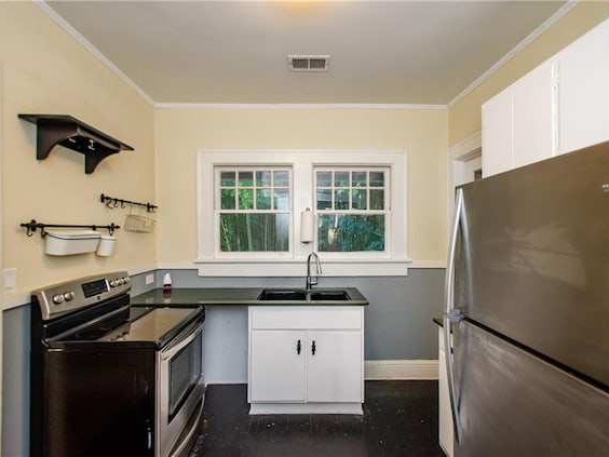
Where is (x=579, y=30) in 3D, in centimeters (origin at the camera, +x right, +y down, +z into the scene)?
(139, -100, 146)

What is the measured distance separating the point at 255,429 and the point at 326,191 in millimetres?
2038

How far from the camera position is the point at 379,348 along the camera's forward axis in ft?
9.18

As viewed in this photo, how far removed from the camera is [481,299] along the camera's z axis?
1.14m

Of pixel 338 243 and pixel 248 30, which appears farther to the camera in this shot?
pixel 338 243

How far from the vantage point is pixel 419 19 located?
1.66 meters

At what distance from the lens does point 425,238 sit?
282cm

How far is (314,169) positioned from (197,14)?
59.6 inches

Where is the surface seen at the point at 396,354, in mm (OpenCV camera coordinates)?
(885, 1207, 2797)

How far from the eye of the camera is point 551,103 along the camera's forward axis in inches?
46.9

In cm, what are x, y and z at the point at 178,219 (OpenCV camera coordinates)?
(-119, -8, 281)

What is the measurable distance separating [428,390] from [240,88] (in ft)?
10.1

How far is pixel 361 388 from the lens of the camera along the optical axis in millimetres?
2246

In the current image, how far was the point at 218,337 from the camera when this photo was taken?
2.76 metres

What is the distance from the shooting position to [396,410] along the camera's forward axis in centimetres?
234

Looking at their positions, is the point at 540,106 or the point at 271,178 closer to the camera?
the point at 540,106

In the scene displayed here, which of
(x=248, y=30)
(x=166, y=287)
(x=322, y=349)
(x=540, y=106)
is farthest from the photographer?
(x=166, y=287)

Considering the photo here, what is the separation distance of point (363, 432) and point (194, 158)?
2.67m

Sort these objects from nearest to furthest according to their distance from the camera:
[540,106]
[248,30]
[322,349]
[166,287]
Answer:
[540,106] → [248,30] → [322,349] → [166,287]

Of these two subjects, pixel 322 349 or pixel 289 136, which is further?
pixel 289 136

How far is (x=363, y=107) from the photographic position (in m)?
2.77

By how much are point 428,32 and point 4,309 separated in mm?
2650

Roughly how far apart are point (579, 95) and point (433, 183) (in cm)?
176
